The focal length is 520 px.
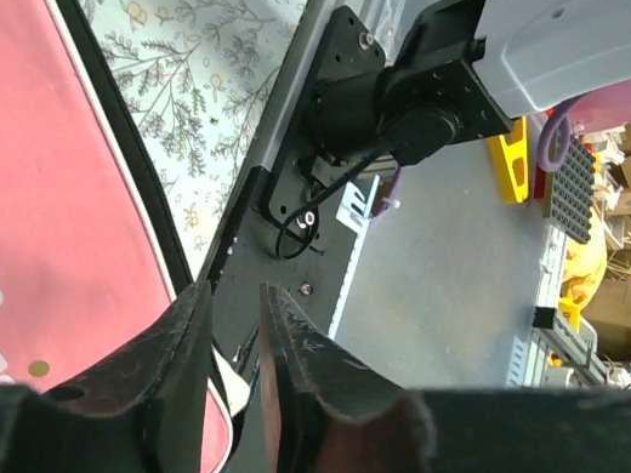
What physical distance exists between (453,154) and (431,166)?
1.91 inches

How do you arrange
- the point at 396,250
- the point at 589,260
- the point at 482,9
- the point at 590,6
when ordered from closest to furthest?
the point at 590,6 < the point at 482,9 < the point at 396,250 < the point at 589,260

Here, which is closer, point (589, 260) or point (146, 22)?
point (146, 22)

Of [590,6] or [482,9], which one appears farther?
[482,9]

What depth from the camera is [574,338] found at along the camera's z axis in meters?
0.78

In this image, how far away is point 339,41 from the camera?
427 mm

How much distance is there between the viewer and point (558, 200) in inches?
27.35

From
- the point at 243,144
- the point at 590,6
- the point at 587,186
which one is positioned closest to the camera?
the point at 590,6

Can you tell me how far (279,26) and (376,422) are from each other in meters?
0.39

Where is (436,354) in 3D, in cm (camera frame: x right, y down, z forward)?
(12.0, 12.0, 55.2)

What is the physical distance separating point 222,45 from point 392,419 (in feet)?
1.15

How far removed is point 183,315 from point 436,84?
246 mm

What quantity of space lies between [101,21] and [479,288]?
1.618ft

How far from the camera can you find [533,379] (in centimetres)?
73.1

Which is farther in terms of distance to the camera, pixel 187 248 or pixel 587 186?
pixel 587 186

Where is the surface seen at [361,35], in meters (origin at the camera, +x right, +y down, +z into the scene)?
(0.037, -0.170, 0.448)

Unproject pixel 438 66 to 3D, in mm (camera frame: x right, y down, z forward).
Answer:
(68, -95, 302)

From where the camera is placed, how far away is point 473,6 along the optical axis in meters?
0.32

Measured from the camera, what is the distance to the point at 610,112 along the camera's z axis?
31.46 inches

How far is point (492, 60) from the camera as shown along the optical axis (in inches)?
11.46

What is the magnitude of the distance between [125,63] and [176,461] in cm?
26.8

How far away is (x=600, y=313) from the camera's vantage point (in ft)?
9.51

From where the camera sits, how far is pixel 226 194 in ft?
1.15
